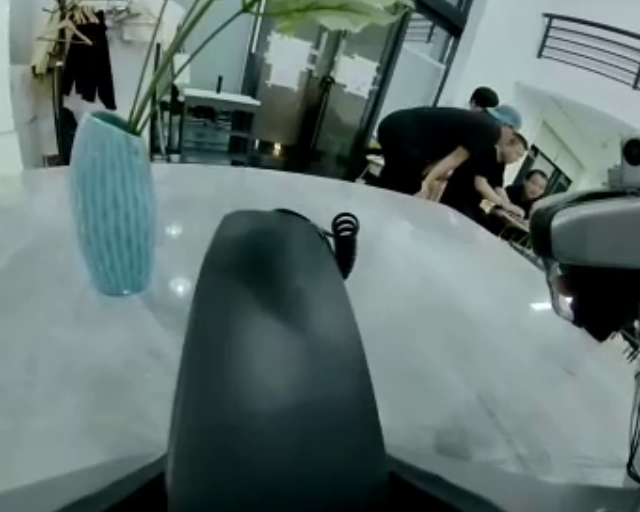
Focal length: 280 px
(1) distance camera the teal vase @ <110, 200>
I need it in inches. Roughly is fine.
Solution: Somewhere near 6 in.
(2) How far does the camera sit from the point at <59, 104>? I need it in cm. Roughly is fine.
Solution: I'd say 162 cm.
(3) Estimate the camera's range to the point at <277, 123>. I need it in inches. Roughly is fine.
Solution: Around 125 in.
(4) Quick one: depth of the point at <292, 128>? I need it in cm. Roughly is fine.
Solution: Somewhere near 328 cm.
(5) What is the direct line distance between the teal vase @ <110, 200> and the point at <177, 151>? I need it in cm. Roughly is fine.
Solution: Just about 312 cm.
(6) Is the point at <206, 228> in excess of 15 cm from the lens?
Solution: yep
